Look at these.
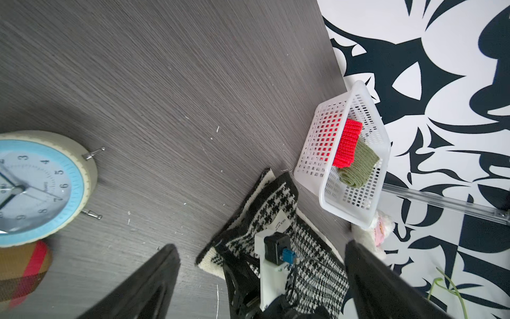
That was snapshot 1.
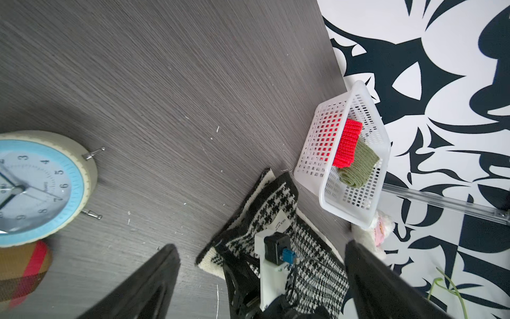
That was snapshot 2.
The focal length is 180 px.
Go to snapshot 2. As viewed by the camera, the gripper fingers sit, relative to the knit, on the left.
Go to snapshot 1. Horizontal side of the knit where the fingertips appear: left
